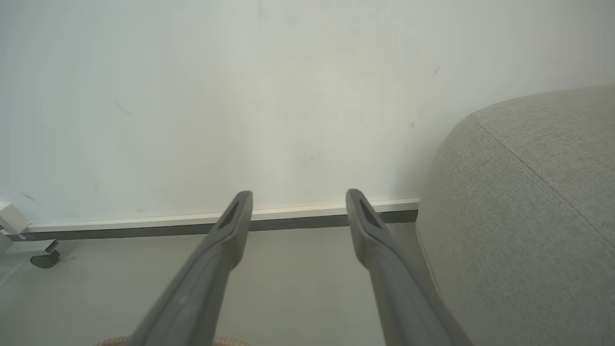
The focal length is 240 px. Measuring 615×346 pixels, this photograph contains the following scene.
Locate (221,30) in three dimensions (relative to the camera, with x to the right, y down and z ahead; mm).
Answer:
(-133, -247, 352)

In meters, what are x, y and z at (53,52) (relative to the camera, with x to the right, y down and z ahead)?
(-0.454, -0.248, 0.384)

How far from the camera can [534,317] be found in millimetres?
155

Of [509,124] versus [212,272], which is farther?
[509,124]

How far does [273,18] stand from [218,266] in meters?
0.384

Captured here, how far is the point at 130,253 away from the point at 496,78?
0.910 metres

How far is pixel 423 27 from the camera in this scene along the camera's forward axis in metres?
0.328

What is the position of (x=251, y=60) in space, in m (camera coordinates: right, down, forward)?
(-0.093, -0.212, 0.375)

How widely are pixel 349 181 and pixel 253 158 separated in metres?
0.207

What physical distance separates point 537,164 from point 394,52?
0.256m

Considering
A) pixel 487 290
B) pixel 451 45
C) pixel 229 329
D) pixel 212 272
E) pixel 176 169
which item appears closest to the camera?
pixel 212 272

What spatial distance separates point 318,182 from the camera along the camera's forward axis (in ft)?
1.682

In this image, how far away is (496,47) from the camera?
0.334 metres

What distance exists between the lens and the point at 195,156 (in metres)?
0.496

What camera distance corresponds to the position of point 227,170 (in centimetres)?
51.2

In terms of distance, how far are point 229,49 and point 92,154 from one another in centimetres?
41.6

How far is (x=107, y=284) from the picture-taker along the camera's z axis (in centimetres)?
56.5

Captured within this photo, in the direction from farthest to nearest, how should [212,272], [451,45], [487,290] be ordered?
[451,45]
[487,290]
[212,272]

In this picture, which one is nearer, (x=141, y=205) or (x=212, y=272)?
(x=212, y=272)

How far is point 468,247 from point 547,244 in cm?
8.0

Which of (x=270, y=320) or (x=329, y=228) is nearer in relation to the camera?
(x=270, y=320)

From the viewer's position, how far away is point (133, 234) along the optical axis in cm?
67.1

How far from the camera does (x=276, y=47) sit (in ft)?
1.183
